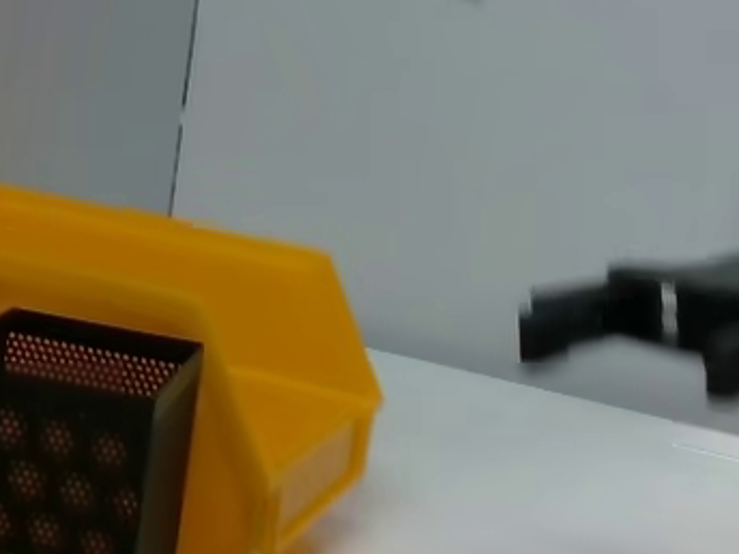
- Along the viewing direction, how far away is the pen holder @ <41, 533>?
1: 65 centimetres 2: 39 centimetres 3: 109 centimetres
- 2: 39 centimetres
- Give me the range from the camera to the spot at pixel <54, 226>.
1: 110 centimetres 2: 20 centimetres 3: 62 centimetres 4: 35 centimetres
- 3: 62 centimetres
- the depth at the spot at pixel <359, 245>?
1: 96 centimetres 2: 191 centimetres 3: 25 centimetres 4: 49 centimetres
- 1: 96 centimetres
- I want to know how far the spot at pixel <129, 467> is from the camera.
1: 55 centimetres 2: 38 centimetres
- 2: 38 centimetres
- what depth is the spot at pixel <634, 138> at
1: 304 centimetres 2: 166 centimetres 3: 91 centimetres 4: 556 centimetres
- 3: 91 centimetres
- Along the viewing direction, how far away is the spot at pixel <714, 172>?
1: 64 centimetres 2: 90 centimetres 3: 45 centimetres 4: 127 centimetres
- 2: 90 centimetres
